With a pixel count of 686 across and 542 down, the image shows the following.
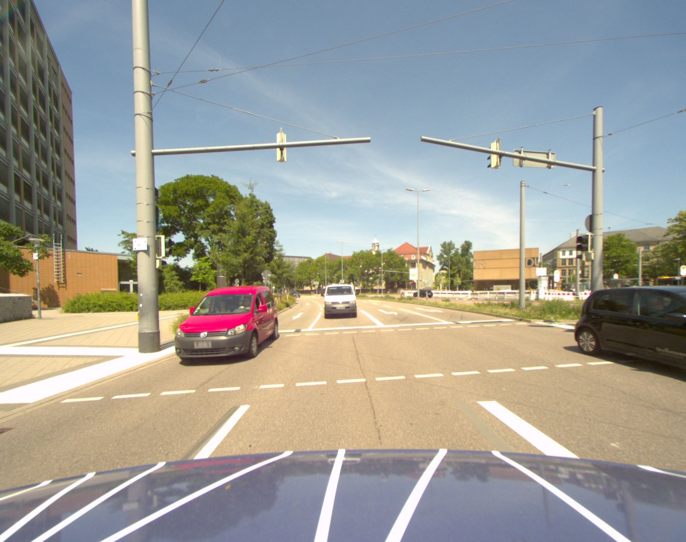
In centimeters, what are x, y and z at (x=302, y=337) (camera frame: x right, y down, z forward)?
(-146, 247, 1081)

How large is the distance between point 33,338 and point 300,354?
9.56 m

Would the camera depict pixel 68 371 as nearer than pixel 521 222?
Yes

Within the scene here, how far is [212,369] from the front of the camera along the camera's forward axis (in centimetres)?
664

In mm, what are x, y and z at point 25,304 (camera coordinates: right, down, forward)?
(-16278, 1762, 15257)

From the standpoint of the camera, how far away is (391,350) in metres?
7.99

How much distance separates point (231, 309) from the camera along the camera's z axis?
31.0ft

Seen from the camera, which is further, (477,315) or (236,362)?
(477,315)

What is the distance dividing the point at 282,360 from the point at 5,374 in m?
5.69

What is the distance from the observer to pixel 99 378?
605cm

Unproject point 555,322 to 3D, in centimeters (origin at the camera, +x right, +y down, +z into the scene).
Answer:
(881, 215, 1230)

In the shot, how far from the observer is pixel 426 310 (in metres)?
21.1

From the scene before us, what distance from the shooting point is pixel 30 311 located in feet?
51.0

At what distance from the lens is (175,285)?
45773 millimetres

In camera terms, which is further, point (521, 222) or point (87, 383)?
point (521, 222)

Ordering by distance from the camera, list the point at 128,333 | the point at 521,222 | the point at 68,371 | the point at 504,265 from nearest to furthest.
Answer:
the point at 68,371
the point at 128,333
the point at 521,222
the point at 504,265

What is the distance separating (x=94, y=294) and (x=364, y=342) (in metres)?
24.9

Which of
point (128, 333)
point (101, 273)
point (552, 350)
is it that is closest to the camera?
point (552, 350)

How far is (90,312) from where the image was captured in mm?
21133

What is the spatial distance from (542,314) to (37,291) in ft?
120

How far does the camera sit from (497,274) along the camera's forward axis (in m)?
47.7

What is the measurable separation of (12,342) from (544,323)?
62.2 ft

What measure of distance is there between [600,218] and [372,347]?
8.53 m
